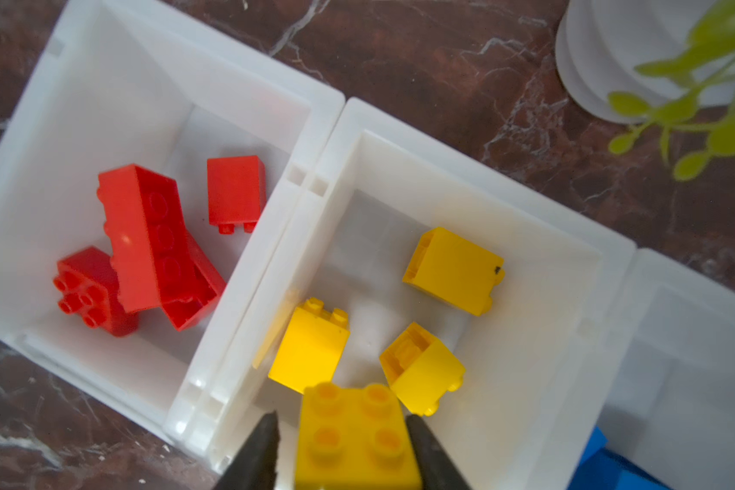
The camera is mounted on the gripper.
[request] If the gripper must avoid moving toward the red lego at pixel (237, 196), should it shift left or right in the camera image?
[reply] right
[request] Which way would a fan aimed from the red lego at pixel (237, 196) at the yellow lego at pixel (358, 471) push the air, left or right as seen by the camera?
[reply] right
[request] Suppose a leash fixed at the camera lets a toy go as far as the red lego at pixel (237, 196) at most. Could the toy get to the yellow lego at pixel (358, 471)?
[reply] yes
